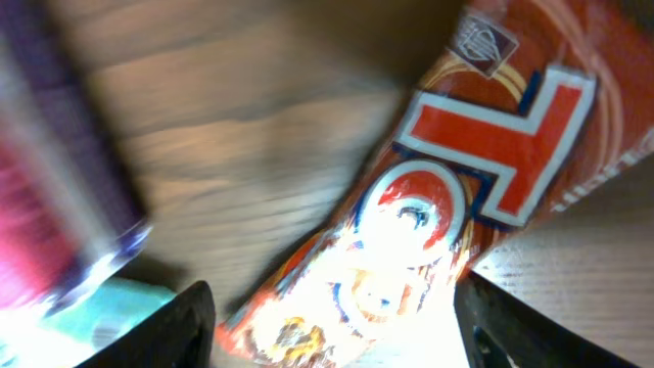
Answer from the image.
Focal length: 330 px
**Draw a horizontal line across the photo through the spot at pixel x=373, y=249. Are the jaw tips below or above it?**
The jaw tips appear below the spot at pixel x=373, y=249 in the photo.

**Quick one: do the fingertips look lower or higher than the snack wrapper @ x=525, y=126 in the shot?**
The fingertips are lower in the shot.

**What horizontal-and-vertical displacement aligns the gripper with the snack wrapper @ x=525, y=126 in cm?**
Slide 4.8 cm right and 5.1 cm up.

